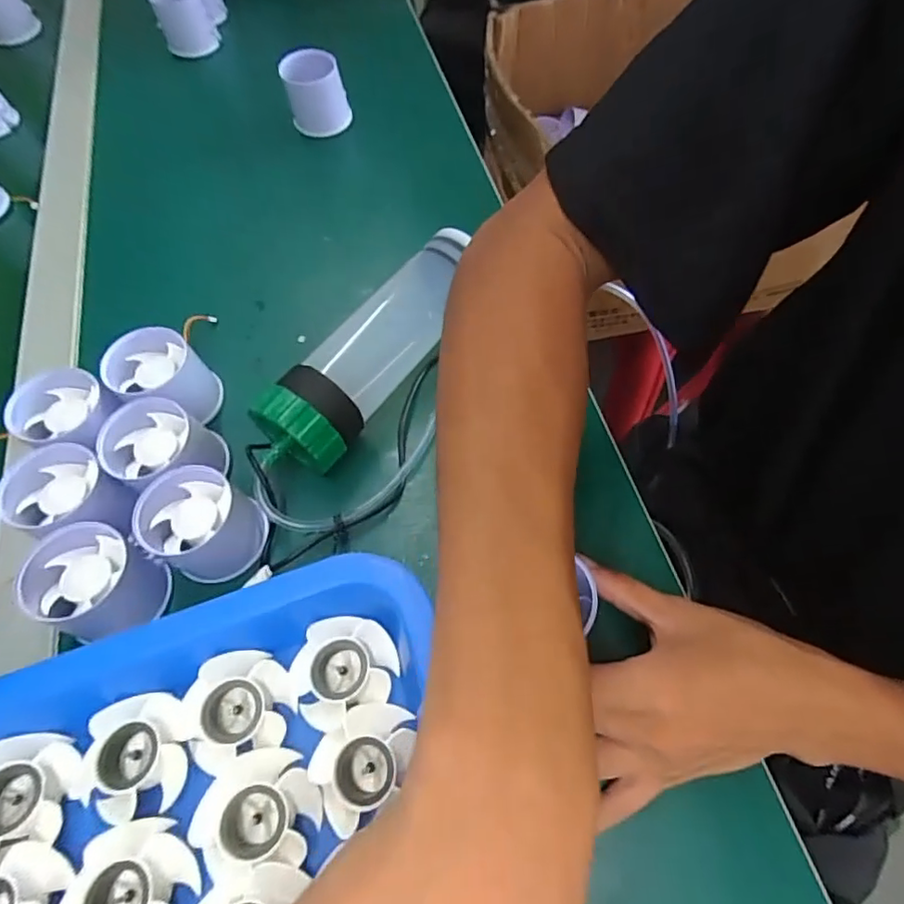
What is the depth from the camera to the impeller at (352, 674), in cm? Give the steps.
Opposite edges: (329, 618), (329, 731)
True span parallel to the image plane ≈ 4.8 cm
Apparent span = 731 - 618 = 113 px
Focal length ≈ 560 px
Distance = focal length × true span / apparent span = 560 × 4.8 / 113 = 23.8 cm
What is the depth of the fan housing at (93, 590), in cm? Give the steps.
Opposite edges: (15, 582), (172, 582)
True span parallel to the image plane ≈ 8.5 cm
Apparent span = 172 - 15 = 157 px
Distance = focal length × true span / apparent span = 560 × 8.5 / 157 = 30.3 cm
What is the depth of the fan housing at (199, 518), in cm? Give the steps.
Opposite edges: (131, 525), (269, 525)
True span parallel to the image plane ≈ 7.9 cm
Apparent span = 269 - 131 = 138 px
Distance = focal length × true span / apparent span = 560 × 7.9 / 138 = 32.1 cm
